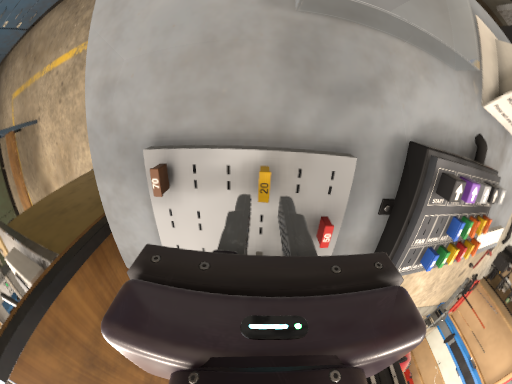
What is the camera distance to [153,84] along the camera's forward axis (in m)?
0.172

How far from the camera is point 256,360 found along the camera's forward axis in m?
0.033

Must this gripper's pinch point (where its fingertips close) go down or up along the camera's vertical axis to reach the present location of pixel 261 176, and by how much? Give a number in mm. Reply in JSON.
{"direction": "up", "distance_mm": 25}

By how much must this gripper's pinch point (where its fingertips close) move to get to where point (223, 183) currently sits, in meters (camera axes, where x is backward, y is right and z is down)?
(-0.037, -0.041, -0.020)

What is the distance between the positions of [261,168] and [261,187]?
0.019 m

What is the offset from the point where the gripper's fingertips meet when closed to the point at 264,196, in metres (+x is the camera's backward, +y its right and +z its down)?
(-0.017, 0.000, -0.007)

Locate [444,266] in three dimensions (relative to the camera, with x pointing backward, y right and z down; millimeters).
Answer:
(-1515, 2389, 944)

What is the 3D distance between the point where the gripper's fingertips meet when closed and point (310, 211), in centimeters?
7.2

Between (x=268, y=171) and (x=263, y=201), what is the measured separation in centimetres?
2.9

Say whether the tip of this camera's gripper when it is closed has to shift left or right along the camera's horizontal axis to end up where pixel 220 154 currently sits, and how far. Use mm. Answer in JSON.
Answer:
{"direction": "left", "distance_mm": 42}

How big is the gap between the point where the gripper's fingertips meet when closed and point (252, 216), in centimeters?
5.6

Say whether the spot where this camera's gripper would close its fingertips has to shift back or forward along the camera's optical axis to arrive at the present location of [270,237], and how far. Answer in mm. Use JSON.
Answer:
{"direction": "forward", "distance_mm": 64}

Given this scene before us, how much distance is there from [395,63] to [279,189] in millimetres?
207

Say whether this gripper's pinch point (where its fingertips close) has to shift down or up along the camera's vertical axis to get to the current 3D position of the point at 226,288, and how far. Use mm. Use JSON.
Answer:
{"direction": "down", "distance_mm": 21}

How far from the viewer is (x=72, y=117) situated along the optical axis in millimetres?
939

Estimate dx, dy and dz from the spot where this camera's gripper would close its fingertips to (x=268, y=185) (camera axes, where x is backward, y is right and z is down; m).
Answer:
(-0.013, 0.004, -0.017)

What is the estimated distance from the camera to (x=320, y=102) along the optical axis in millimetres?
179

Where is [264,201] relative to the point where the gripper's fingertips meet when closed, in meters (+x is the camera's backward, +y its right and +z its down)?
(-0.019, 0.001, -0.003)

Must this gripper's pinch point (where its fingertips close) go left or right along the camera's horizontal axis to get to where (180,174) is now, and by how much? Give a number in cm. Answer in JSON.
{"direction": "left", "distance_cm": 8.8}

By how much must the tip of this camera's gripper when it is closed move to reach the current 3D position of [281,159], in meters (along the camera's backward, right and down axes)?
(-0.025, 0.018, -0.043)
